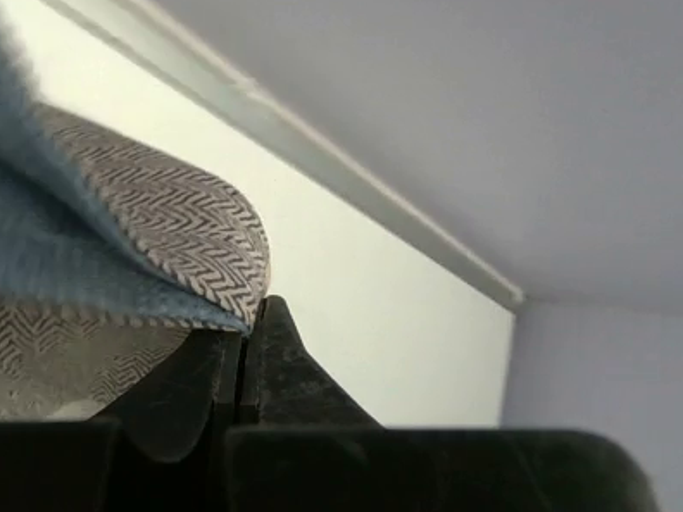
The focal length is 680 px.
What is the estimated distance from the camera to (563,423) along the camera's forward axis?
80.7 cm

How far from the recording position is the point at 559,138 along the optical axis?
416 millimetres

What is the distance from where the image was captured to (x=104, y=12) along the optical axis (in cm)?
32.3

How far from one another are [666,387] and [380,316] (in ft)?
1.30

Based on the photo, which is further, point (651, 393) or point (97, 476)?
point (651, 393)

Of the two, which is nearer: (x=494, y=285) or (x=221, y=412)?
(x=221, y=412)

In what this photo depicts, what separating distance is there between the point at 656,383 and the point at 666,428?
1.87 inches

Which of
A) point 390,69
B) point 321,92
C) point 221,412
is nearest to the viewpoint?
point 221,412

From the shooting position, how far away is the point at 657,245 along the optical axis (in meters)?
0.57

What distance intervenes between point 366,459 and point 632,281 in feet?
2.35

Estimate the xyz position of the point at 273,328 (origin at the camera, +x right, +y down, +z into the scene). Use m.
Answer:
(-0.012, 0.013, 0.118)

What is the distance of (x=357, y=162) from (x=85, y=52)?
0.824ft

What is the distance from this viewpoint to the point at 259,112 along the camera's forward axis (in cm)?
42.8

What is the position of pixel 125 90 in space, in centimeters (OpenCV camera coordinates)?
(-11.0, -8.4, 33.2)

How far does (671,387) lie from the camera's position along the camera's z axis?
76.3 centimetres

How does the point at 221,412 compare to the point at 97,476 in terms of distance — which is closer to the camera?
the point at 97,476

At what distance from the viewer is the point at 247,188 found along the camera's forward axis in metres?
0.41

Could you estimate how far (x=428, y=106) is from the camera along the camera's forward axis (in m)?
0.41

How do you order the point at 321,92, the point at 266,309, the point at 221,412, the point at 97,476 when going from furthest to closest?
the point at 321,92 > the point at 266,309 > the point at 221,412 > the point at 97,476

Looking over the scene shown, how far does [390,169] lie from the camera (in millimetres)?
529

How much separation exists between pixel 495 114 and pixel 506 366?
463 mm

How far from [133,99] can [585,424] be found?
655mm

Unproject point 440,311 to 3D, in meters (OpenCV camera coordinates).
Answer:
(0.092, 0.051, 0.647)
